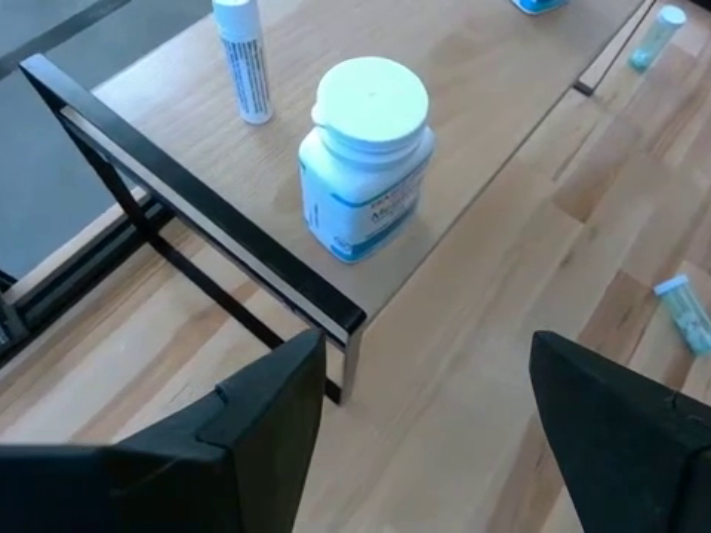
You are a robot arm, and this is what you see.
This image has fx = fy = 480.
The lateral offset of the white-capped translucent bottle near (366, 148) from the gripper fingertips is 2 centimeters to the left.
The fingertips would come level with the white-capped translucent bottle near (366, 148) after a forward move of 7 centimeters.
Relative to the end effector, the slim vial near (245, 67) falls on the left.
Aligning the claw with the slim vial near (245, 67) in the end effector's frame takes 8 centimeters to the left and 7 centimeters up.
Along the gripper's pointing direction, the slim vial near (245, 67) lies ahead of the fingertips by 15 centimeters.
